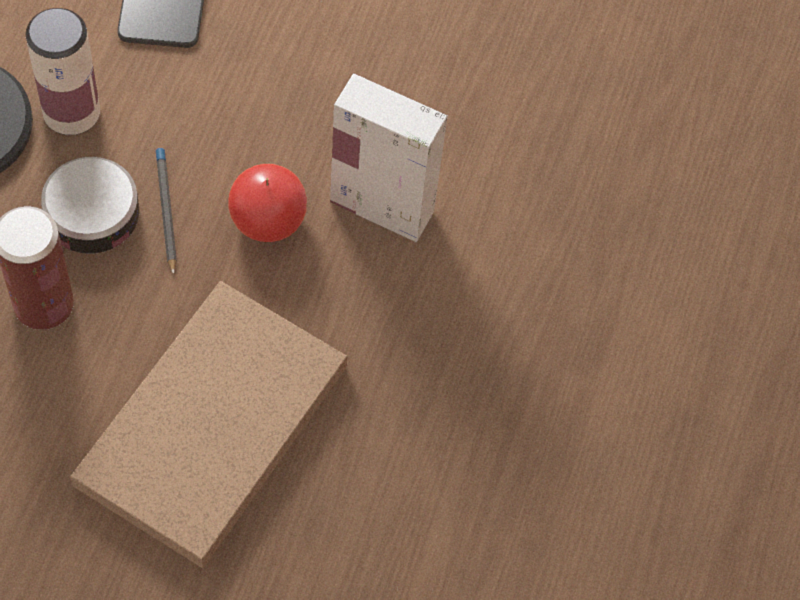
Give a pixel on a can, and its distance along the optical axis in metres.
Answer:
(91,204), 1.639 metres

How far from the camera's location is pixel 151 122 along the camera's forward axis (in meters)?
1.721

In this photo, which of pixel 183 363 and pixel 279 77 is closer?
pixel 183 363

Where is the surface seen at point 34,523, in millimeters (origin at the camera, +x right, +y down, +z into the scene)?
(-305, 187, 1540)

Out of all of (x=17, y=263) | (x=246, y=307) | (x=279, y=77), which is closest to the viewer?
(x=17, y=263)

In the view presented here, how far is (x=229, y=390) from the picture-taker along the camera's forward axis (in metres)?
1.577

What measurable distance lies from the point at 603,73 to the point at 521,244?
0.207 meters

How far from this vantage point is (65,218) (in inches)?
64.22

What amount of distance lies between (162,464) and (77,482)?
7.2 cm

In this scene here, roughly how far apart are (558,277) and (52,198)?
0.459 meters

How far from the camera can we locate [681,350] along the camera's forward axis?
1.644m

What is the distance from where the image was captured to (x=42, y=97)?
5.458ft

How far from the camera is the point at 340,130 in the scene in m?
1.575

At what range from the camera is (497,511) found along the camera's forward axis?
5.141 ft

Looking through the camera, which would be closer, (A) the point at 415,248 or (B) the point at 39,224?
(B) the point at 39,224

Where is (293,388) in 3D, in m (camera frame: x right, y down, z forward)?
(-0.091, 0.076, 1.581)

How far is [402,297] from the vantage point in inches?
65.09

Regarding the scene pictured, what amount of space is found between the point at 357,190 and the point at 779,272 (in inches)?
15.48
